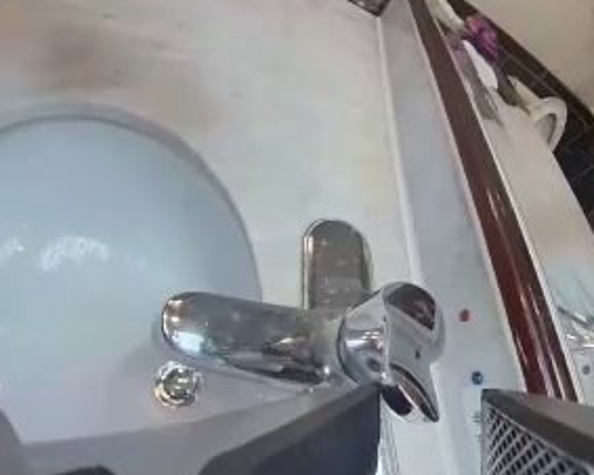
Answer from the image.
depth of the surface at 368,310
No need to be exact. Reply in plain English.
17 cm.
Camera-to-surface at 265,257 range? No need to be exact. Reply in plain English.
Depth: 28 cm.
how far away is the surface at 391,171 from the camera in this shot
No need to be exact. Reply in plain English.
That's 39 cm.
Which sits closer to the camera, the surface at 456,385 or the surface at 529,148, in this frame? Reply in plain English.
The surface at 456,385, by the look of it.
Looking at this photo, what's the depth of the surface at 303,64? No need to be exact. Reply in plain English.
I'd say 45 cm.
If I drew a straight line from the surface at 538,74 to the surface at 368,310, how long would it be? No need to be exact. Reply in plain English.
I'd say 172 cm.
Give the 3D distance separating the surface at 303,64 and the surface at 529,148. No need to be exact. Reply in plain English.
It comes to 66 cm.
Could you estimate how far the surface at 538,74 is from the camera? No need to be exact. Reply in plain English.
115 cm.
